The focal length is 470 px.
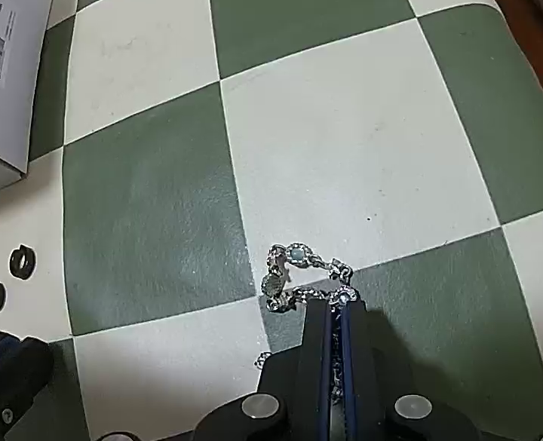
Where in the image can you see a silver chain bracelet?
(292, 276)

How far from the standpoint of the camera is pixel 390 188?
0.134 meters

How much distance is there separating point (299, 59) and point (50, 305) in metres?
0.130

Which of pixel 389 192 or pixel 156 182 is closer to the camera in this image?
pixel 389 192

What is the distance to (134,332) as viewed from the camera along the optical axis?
148 mm

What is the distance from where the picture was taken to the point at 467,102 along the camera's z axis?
13.3 cm

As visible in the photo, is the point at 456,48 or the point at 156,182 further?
the point at 156,182

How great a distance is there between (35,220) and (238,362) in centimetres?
10.5

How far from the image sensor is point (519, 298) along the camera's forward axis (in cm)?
11.4

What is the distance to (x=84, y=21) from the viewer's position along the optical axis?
0.201 meters

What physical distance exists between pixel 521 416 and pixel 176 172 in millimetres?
133

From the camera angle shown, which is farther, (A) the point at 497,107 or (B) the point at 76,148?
(B) the point at 76,148

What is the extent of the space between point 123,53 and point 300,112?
89 mm

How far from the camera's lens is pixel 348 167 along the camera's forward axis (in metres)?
0.139

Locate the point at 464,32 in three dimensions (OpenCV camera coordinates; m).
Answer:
(0.064, -0.064, 0.139)

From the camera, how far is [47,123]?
0.618ft

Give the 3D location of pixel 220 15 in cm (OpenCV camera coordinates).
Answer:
(-2.2, -8.1, 17.2)

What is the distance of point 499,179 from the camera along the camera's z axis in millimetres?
124
